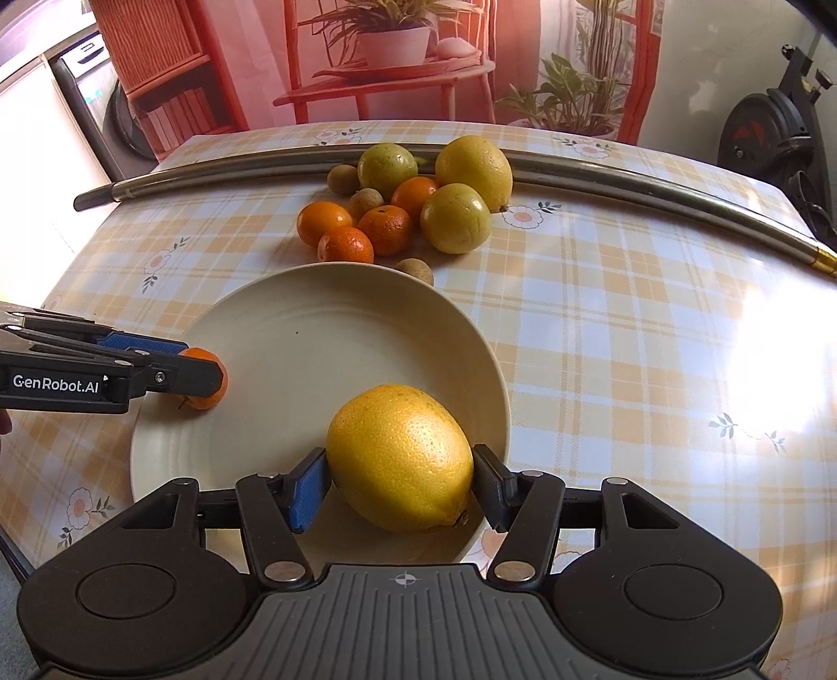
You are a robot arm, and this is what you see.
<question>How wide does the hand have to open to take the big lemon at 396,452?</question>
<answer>About 4.5 centimeters across.</answer>
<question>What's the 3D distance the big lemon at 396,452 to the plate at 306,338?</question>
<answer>Around 11.0 centimeters.</answer>
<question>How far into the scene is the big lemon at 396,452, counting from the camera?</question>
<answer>The big lemon at 396,452 sits about 11.5 centimeters away.</answer>
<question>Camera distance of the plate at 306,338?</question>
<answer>That's 20.5 centimeters.</answer>
